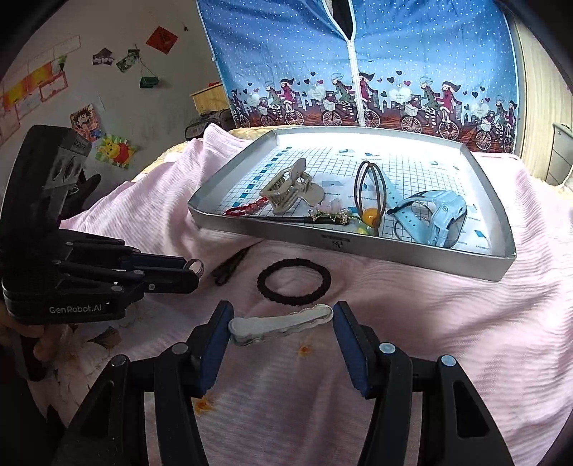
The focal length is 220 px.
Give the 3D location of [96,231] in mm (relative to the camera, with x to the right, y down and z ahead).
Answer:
(-308, -31, 266)

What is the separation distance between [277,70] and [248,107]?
299mm

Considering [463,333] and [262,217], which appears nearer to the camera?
[463,333]

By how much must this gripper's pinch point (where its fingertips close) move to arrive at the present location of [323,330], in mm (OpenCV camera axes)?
(25, 16, 6)

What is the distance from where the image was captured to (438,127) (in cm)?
62.6

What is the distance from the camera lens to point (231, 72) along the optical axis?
0.889 meters

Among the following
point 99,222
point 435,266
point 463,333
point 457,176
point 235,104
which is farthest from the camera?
point 235,104

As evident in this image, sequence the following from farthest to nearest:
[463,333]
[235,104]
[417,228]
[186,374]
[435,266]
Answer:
1. [235,104]
2. [417,228]
3. [435,266]
4. [463,333]
5. [186,374]

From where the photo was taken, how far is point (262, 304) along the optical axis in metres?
0.154

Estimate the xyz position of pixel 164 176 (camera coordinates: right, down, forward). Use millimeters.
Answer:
(-229, -142, 366)

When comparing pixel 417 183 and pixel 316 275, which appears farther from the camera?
pixel 417 183

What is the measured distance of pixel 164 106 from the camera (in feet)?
5.419

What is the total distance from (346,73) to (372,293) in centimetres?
94.2

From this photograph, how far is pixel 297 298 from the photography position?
14.7cm

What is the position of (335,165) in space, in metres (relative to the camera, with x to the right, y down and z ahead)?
(0.074, -0.119, 0.289)

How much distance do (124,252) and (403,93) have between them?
38.71 inches

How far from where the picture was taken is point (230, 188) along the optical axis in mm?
306

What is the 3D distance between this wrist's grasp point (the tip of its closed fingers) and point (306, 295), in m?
0.025

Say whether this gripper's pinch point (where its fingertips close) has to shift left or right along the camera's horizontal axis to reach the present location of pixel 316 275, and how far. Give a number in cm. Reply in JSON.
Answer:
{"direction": "right", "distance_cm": 2.4}

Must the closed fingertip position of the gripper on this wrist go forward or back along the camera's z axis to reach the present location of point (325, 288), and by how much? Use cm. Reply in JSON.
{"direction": "forward", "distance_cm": 2.1}

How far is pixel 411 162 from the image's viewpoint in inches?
10.31

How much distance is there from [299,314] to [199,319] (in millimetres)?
81

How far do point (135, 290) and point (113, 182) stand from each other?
2.097 metres

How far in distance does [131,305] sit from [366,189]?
0.895ft

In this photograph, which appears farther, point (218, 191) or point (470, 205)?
point (218, 191)

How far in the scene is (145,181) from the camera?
1.119ft

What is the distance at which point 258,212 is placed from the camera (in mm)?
253
